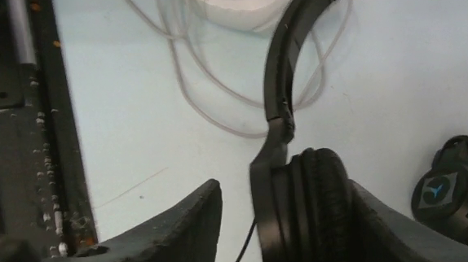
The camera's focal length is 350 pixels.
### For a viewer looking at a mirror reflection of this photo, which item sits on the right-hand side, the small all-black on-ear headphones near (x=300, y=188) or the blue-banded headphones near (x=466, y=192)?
The small all-black on-ear headphones.

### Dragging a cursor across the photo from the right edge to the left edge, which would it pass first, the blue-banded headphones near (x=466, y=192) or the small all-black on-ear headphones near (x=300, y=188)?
The blue-banded headphones.

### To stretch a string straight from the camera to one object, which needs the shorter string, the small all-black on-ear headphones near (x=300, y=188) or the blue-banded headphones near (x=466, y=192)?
The small all-black on-ear headphones.

